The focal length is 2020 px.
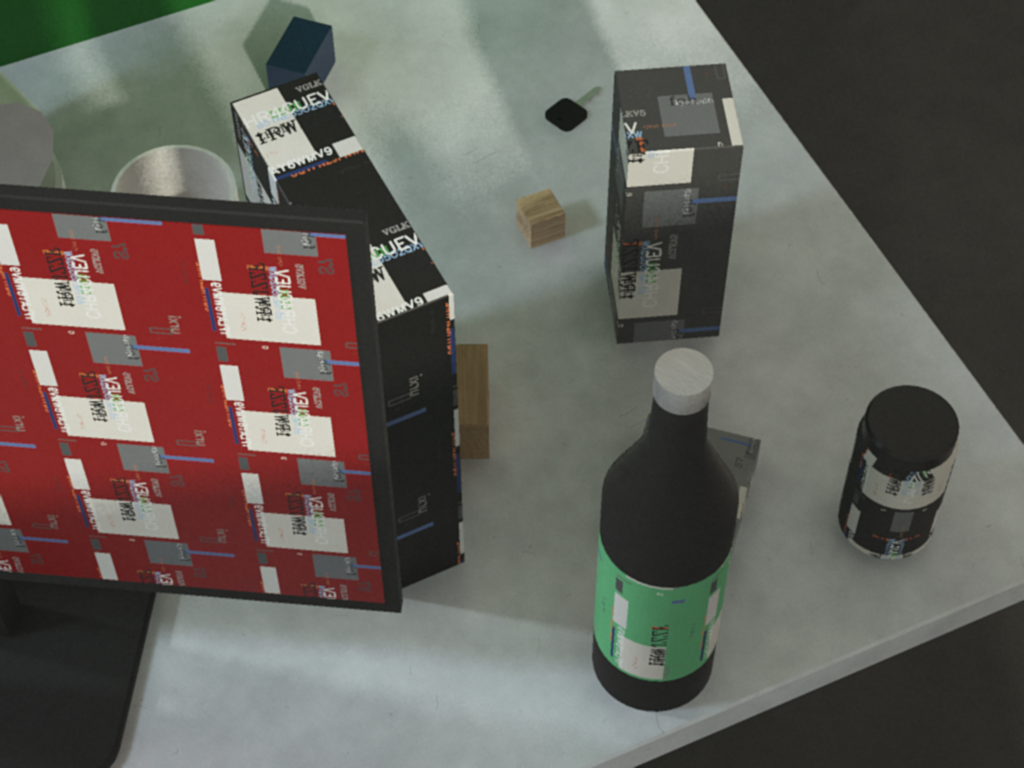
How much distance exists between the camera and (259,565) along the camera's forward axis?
1144 millimetres

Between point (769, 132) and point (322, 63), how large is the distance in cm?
34.5

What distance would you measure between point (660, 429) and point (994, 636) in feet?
3.63

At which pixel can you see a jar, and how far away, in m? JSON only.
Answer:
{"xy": [898, 472], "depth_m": 1.231}

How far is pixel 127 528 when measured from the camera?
1.13 meters

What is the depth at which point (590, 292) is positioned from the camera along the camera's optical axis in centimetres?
144.2

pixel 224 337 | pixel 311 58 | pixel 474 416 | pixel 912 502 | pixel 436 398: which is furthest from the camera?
pixel 311 58

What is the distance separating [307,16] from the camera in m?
1.61

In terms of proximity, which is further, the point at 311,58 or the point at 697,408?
the point at 311,58

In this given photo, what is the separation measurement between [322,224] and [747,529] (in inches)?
20.31

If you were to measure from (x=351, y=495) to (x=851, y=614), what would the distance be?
1.241 feet

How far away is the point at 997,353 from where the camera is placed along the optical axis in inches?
89.06

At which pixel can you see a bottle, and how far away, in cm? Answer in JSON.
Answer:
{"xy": [664, 547], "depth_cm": 109.5}

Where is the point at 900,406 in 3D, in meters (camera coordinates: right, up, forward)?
(0.238, -0.014, 1.239)

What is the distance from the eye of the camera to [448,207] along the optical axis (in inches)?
58.67

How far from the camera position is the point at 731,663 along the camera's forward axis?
1266 mm

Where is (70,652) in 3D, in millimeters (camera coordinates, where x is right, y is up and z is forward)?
(-275, -167, 1261)

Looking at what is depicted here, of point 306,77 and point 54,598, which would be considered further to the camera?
point 54,598

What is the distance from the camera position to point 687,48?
158.7 centimetres
